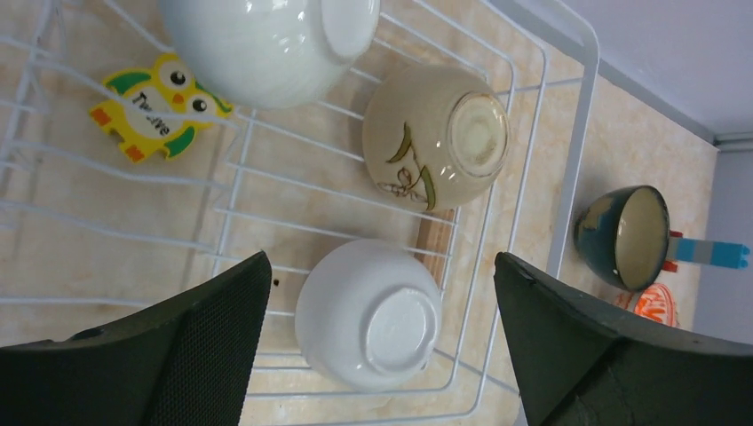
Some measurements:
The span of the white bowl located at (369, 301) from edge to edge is 9.9 cm.
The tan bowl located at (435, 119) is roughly 10.5 cm across.
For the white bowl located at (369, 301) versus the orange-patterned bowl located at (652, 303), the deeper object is the orange-patterned bowl.
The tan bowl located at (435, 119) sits 24.9 cm from the camera.
